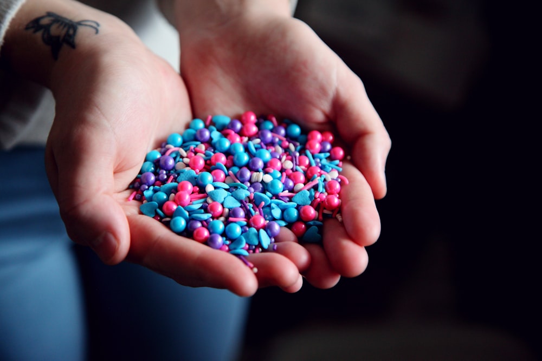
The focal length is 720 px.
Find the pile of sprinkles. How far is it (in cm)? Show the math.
Position in the image: (243, 183)
Edges: (130, 186), (347, 179)
Apparent size = sqrt((347 - 130)^2 + (186 - 179)^2) = 217 px
Actual size: about 10.5 cm
Depth = focal length * actual size / apparent size = 720 * 10.5 / 217 = 34.8 cm
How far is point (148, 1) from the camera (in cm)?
44.4
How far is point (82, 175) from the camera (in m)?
0.303
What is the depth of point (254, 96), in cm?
40.1
